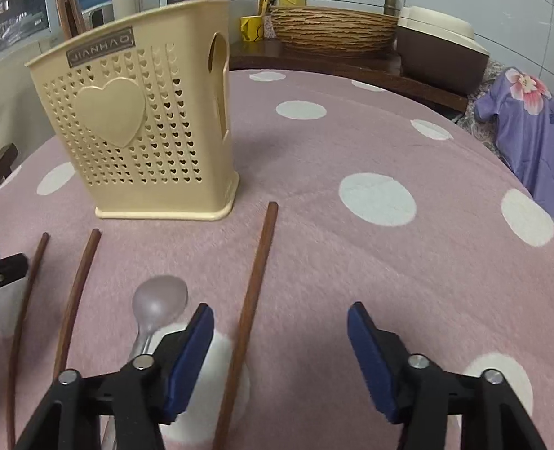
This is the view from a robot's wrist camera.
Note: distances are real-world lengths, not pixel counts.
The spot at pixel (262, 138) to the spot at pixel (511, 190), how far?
30.3 cm
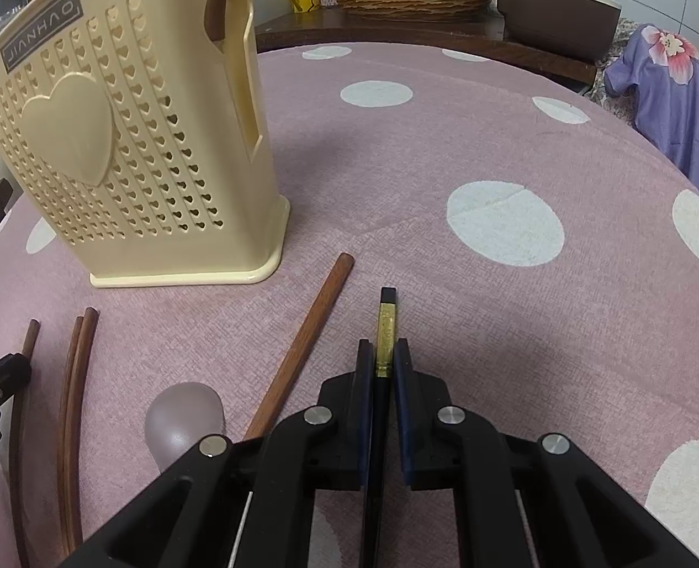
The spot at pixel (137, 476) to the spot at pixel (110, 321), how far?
8.9 cm
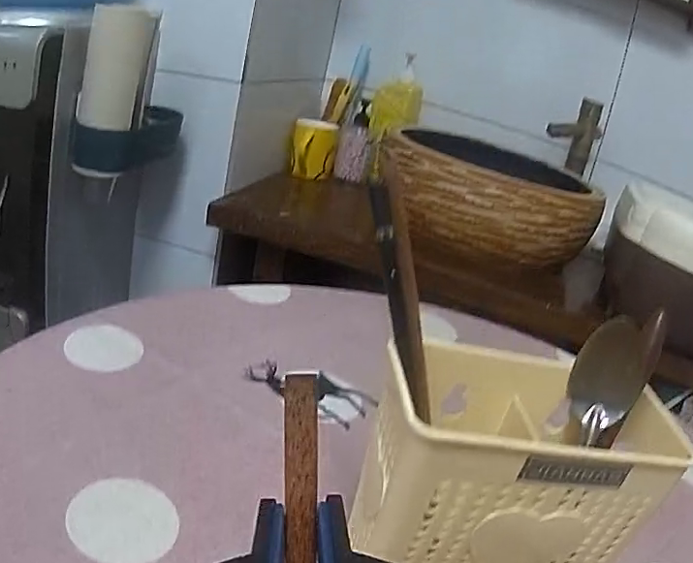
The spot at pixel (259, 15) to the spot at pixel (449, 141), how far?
43.6 cm
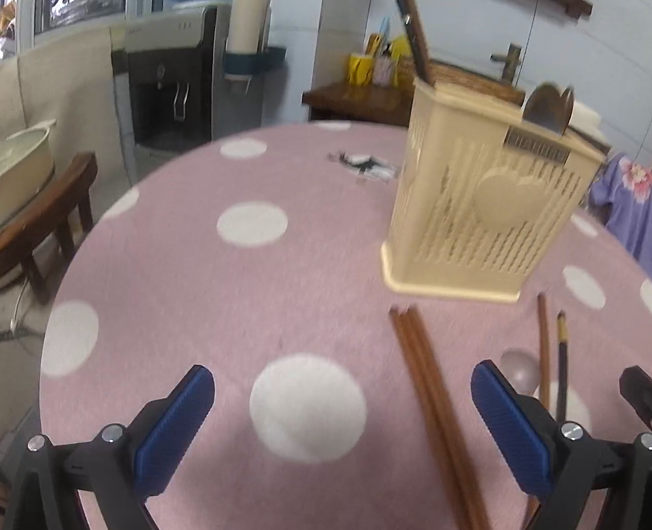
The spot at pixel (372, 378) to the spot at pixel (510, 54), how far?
112.3 cm
